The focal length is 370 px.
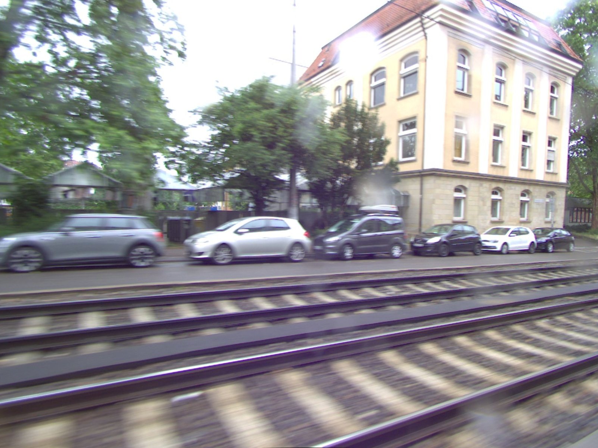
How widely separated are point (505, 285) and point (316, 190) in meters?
11.3

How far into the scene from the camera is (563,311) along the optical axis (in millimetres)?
6338

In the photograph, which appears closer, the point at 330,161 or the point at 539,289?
the point at 539,289

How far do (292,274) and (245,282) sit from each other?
4.28 ft

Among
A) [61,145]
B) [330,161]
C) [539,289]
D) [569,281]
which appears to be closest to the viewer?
[539,289]

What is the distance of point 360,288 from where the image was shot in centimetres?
786

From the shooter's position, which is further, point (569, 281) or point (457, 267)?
point (457, 267)

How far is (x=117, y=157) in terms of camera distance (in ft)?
39.2

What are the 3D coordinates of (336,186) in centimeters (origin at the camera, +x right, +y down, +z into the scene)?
(198, -189, 1901)

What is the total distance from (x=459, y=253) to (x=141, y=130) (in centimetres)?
1439

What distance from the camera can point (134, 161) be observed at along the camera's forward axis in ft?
39.3

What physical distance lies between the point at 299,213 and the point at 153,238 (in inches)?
457

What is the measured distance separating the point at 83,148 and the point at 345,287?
948 centimetres

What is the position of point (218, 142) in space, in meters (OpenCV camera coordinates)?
(-3.42, -3.32, 15.80)

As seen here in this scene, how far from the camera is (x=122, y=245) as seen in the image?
1008 centimetres

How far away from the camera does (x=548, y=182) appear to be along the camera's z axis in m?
28.8

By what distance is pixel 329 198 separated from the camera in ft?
61.3

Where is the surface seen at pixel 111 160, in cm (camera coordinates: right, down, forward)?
(-569, -185, 1137)

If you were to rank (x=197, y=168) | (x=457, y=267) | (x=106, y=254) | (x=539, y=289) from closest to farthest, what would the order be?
(x=539, y=289)
(x=106, y=254)
(x=457, y=267)
(x=197, y=168)

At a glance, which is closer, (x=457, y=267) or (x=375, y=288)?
(x=375, y=288)

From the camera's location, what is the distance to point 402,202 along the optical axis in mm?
24380

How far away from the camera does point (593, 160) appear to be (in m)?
40.0

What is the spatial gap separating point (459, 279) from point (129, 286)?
7685 mm
